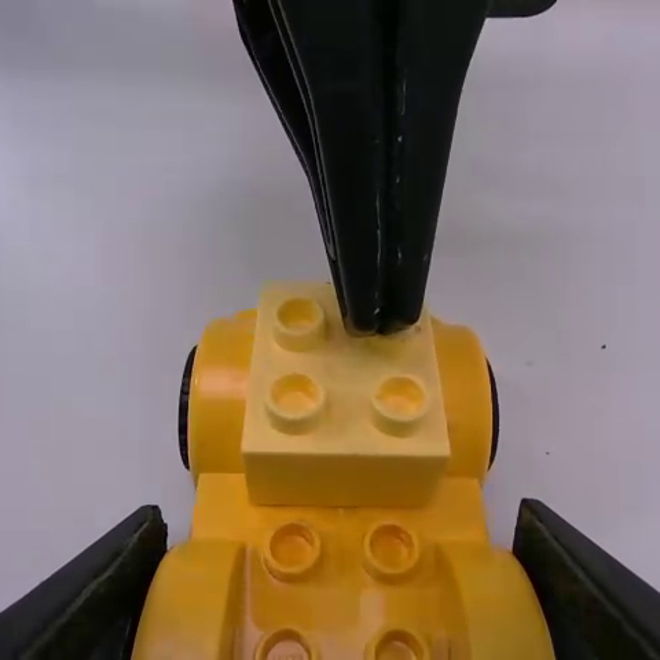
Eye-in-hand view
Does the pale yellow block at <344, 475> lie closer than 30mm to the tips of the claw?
Yes
